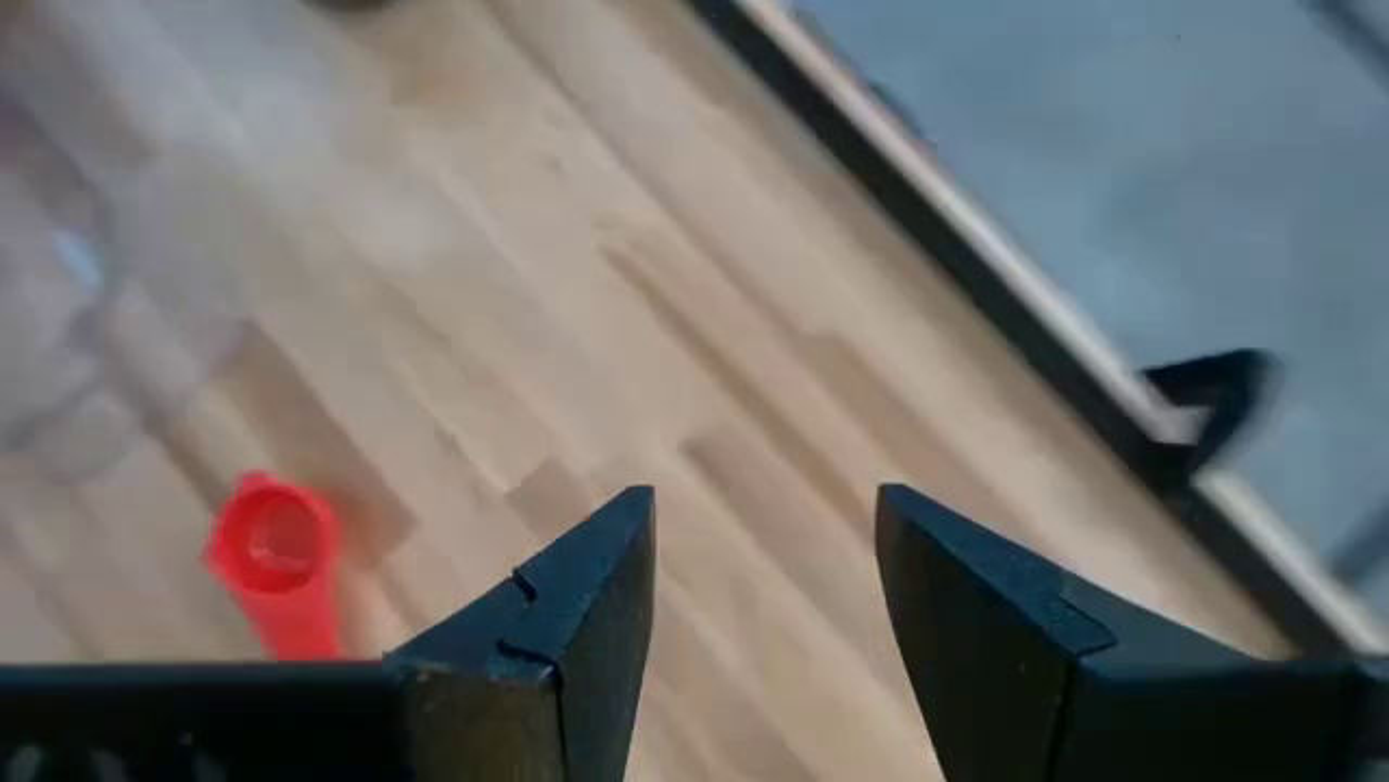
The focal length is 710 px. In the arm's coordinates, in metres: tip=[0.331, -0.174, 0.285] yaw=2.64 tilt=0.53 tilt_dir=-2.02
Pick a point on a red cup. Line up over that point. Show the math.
Red cup: pixel (272, 546)
Spot straight below the gripper: (742, 511)
Offset right in the picture ≈ -0.262 m
Offset up in the picture ≈ -0.022 m
Picture right, in the arm's axes = (cos(yaw), sin(yaw)) = (cos(2.64), sin(2.64)) = (-0.877, 0.481)
Picture up, in the arm's axes = (-sin(yaw), cos(yaw)) = (-0.481, -0.877)
Move = offset right · picture right + offset up · picture up = -0.262 · (-0.877, 0.481) + (-0.022) · (-0.481, -0.877) = (0.240, -0.107) m
Goal = tip + move = (0.331, -0.174) + (0.240, -0.107) = (0.571, -0.281) m
Length of the move = √(0.240² + (-0.107)²) = 0.263 m
Lined up before moving (within 0.02 m)? 0.263 ≥ 0.02, so no
